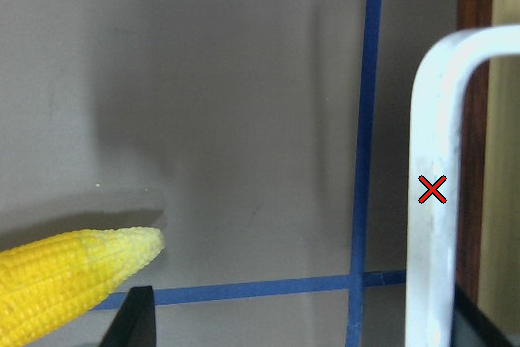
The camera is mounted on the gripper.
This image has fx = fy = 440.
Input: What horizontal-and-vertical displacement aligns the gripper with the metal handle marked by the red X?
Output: 41 mm right, 44 mm up
